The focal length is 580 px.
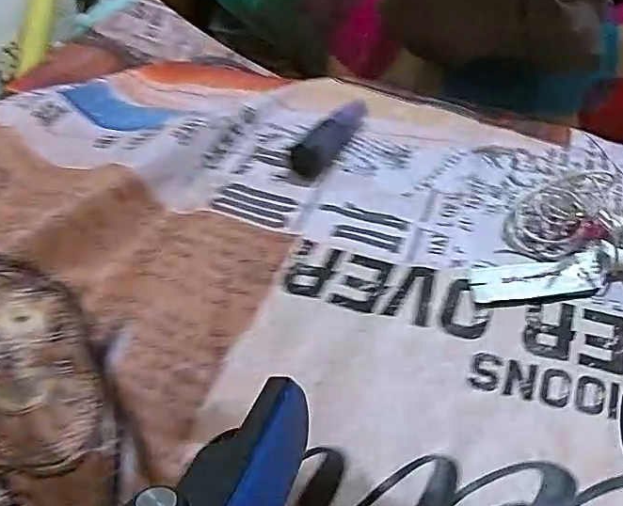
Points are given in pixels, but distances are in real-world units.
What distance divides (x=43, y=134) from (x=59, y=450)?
242 millimetres

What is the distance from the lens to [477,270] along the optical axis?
1.066ft

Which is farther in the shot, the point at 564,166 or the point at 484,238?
the point at 564,166

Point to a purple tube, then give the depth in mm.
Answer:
(328, 138), 395 mm

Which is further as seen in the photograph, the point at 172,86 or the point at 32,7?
the point at 32,7

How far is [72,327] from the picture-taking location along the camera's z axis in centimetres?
31.6

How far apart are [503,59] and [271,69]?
1.100ft

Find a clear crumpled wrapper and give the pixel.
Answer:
[559,213]

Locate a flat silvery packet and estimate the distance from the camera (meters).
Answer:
[531, 284], 0.314 meters

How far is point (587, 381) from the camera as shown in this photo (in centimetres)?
26.7

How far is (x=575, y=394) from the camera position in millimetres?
264

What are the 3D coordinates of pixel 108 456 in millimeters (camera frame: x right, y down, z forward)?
(-112, 105, 281)

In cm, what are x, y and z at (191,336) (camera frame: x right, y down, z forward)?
(-6.7, 4.4, 30.9)

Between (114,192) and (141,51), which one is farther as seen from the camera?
(141,51)

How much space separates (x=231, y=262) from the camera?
346 mm

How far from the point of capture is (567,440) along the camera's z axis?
0.810 feet

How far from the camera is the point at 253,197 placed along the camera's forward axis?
1.271ft

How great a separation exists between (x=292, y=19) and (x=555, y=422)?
54.9 cm

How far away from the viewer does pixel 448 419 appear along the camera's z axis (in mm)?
264

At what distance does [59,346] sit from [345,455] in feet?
0.558

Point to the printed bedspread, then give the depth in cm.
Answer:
(164, 256), 35.2 cm
